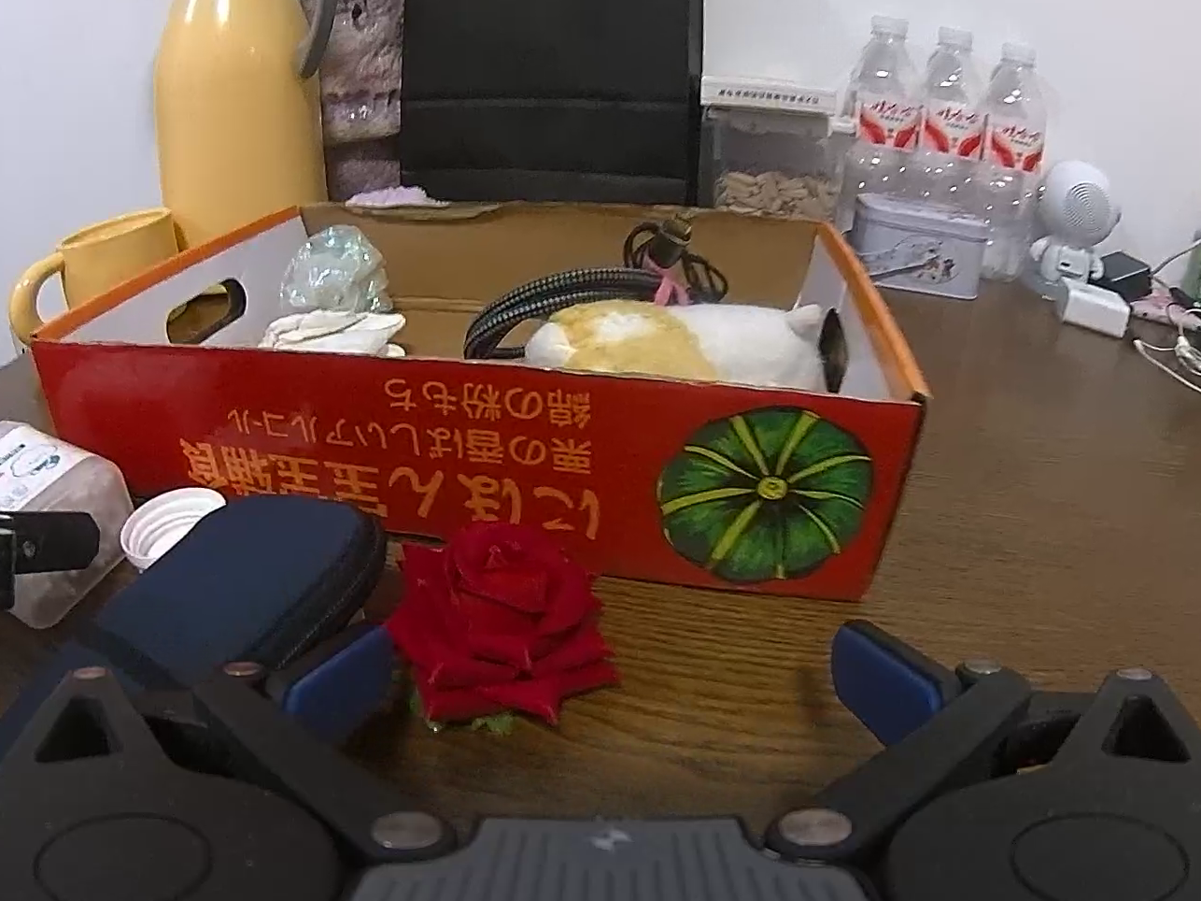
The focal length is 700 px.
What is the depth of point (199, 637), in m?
0.124
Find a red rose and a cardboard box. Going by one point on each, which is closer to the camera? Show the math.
Red rose: at (494, 622), depth: about 15.6 cm
Cardboard box: at (764, 491), depth: about 18.3 cm
Depths: 15.6 < 18.3
Closer to the camera: red rose
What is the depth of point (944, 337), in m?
0.411
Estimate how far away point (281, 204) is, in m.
0.454
